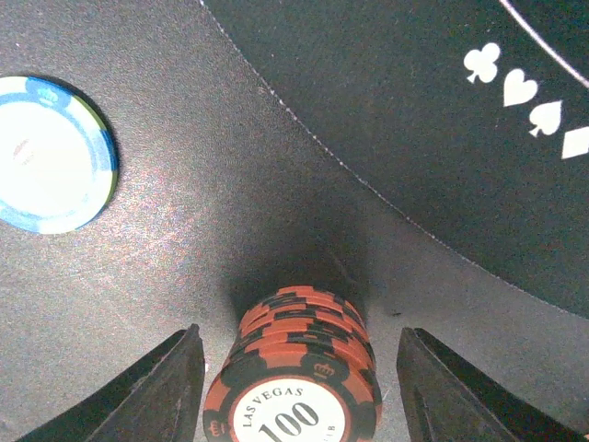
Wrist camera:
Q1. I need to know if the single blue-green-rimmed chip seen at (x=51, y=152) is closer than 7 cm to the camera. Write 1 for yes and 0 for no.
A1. 0

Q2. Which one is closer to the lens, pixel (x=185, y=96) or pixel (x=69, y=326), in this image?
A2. pixel (x=185, y=96)

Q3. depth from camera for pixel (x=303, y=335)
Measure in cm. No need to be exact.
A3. 8

